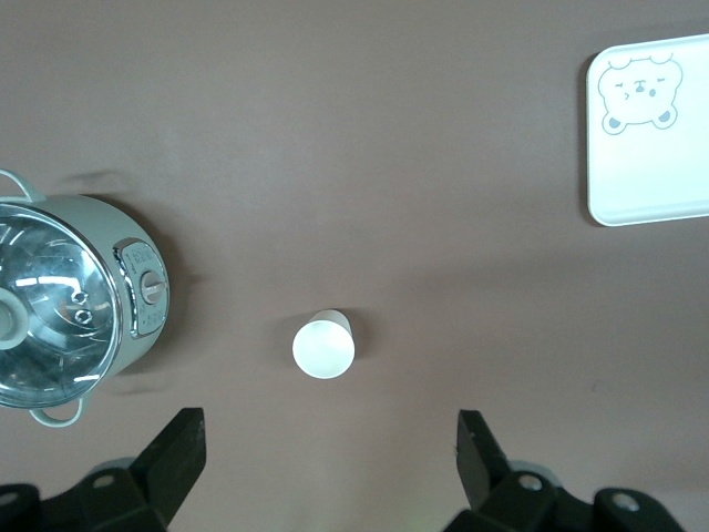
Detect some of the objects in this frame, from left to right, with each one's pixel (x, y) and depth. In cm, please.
electric cooking pot: [84, 289], 52.4 cm
white cylinder: [324, 348], 52.5 cm
white rectangular tray: [648, 103], 54.0 cm

